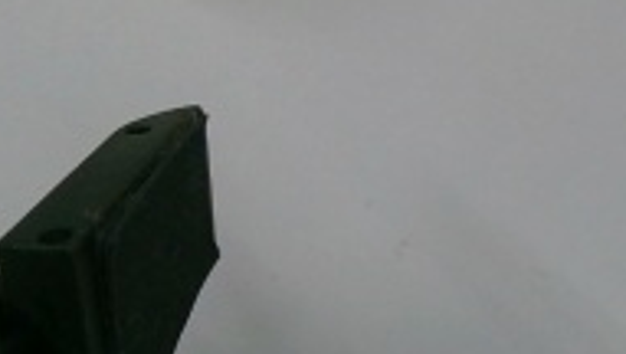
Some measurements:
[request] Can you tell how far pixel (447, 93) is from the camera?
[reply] The distance from the camera to pixel (447, 93) is 21.5 centimetres.
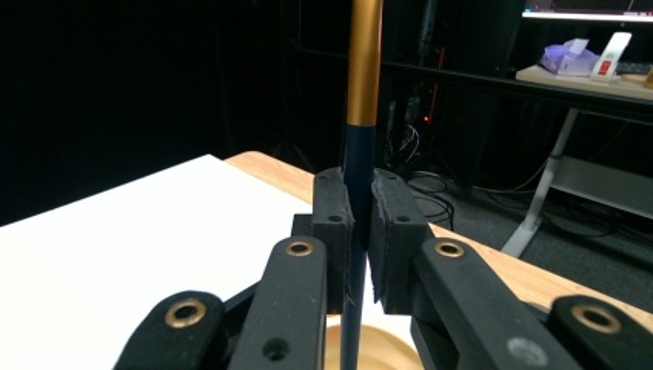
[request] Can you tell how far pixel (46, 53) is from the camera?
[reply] The distance from the camera to pixel (46, 53) is 86.4 centimetres.
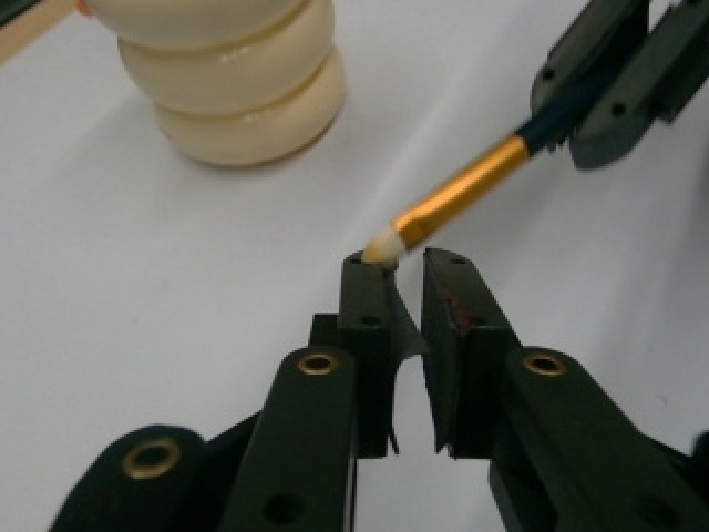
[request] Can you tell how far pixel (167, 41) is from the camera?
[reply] The distance from the camera to pixel (167, 41) is 18.9 centimetres.
